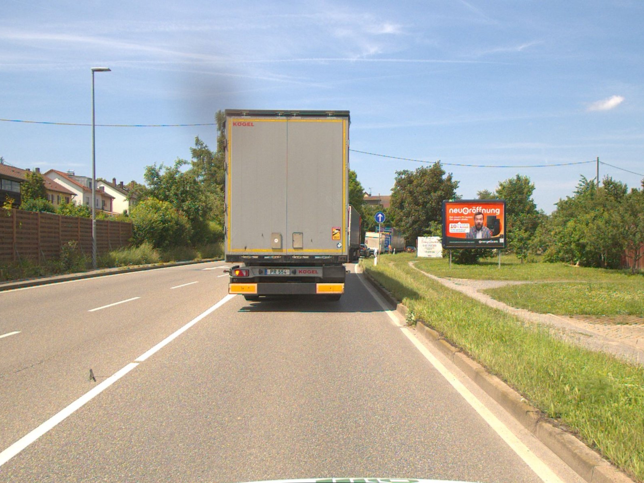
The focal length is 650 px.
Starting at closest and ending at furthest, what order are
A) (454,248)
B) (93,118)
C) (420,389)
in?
(420,389) → (93,118) → (454,248)

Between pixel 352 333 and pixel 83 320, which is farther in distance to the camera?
pixel 83 320

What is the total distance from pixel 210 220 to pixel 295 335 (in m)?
43.4

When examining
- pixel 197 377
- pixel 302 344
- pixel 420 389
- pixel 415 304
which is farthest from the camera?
pixel 415 304

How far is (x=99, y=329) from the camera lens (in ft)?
35.1

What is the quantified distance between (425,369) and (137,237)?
95.2 feet

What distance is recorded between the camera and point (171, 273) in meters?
27.2

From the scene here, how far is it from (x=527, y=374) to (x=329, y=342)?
3.83m

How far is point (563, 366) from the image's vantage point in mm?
6453

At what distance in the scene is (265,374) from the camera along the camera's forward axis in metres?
7.29

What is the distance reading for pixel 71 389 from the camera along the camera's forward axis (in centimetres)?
653

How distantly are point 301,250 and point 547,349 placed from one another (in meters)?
6.57

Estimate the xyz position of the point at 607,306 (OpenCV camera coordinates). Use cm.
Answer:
(784, 170, 1771)

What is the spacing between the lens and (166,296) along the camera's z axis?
55.2 ft

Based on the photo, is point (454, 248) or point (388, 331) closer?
point (388, 331)

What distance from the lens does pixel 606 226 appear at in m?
35.5

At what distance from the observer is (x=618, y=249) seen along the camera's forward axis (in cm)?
3964

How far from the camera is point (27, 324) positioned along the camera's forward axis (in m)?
11.6

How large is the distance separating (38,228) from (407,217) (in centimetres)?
4463

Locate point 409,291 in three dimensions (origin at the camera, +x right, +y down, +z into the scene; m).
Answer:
(2.13, 1.17, 15.86)

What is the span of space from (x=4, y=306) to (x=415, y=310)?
900 centimetres

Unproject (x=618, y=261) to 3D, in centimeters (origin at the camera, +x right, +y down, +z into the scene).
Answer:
(1896, 121, 4127)

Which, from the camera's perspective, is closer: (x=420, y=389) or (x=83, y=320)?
(x=420, y=389)
